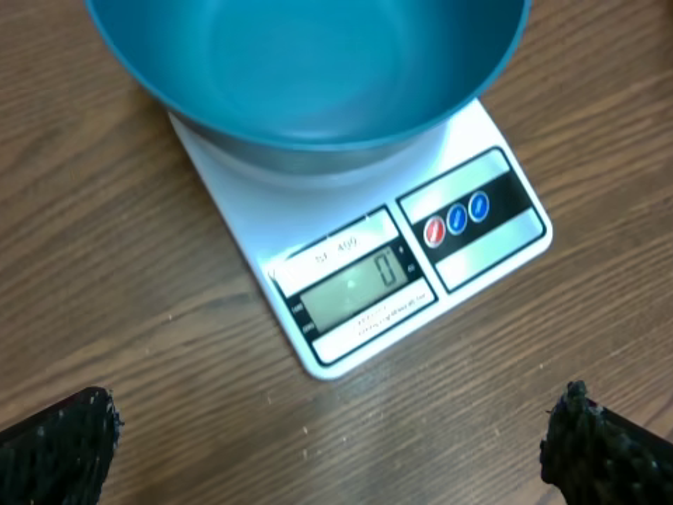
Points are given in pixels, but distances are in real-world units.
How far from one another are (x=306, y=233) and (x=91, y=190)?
0.118m

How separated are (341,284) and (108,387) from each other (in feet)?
0.403

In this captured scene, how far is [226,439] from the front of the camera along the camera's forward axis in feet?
0.717

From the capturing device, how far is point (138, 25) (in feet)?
0.611

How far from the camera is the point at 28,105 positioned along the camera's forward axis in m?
0.248

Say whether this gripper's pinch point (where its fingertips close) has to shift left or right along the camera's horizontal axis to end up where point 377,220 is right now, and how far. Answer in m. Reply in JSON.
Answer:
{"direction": "right", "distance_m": 0.021}

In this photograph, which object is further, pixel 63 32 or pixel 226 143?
pixel 63 32

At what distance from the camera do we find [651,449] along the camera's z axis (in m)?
0.068

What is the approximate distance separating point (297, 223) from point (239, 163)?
0.139ft

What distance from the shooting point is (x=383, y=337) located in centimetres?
22.3

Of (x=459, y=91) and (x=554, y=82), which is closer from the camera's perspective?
(x=459, y=91)

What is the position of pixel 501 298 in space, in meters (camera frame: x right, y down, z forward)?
(0.090, 0.025, 0.249)

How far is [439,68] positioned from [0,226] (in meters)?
0.233

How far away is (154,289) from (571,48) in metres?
0.294

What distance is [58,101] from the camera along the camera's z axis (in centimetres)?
25.0

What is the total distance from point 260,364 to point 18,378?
11.4 cm

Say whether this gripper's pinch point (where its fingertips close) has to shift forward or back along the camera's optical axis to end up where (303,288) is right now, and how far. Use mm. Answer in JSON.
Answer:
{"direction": "forward", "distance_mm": 125}

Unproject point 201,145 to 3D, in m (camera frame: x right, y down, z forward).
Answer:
(-0.068, -0.054, 0.229)

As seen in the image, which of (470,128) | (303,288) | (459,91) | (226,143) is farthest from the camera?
(470,128)

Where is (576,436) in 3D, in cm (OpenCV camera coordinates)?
(4.6, 3.5, 8.5)

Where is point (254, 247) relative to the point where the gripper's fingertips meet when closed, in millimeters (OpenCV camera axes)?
(-39, -36, 125)

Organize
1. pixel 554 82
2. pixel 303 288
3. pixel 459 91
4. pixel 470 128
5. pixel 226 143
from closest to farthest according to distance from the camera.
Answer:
pixel 226 143
pixel 459 91
pixel 303 288
pixel 470 128
pixel 554 82

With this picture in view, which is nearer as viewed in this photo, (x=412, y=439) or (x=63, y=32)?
(x=412, y=439)

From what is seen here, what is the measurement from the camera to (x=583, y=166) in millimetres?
273

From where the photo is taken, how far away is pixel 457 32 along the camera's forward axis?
8.24 inches

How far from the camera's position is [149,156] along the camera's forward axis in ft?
0.813

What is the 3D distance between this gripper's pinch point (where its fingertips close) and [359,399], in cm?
14.0
